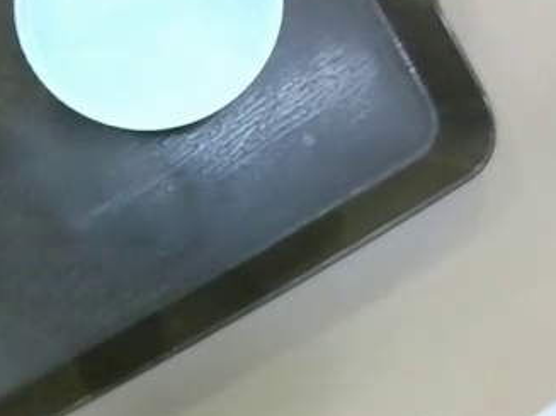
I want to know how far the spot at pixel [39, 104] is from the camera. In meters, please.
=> 0.289
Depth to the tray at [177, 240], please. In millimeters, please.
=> 303
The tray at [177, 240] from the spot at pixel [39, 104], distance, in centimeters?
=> 9.7
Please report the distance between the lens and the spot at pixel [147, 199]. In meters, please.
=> 0.300
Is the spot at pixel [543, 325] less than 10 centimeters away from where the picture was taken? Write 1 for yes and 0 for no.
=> 0
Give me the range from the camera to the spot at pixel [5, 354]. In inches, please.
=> 11.5
